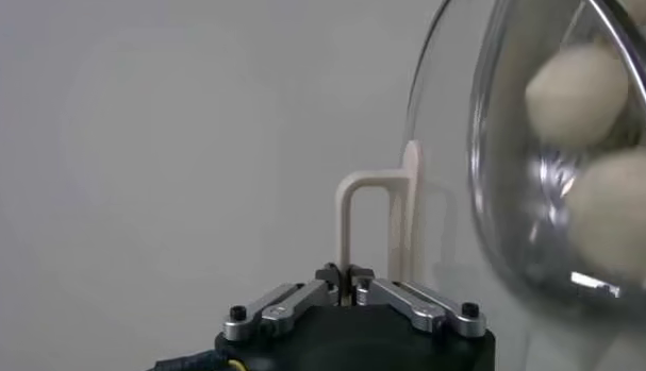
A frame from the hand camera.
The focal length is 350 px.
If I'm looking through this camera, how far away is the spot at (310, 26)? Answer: The spot at (310, 26) sits about 48.6cm away.
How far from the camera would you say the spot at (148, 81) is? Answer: Roughly 50.2cm from the viewpoint.
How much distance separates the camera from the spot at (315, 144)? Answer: Maybe 51.2cm.
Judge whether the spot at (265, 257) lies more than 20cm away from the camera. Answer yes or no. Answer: Yes
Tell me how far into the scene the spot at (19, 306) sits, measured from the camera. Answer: I'd estimate 55.9cm.
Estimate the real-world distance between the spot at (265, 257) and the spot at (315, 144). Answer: They're about 19.1cm apart.
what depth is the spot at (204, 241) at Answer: Depth: 53.7cm.
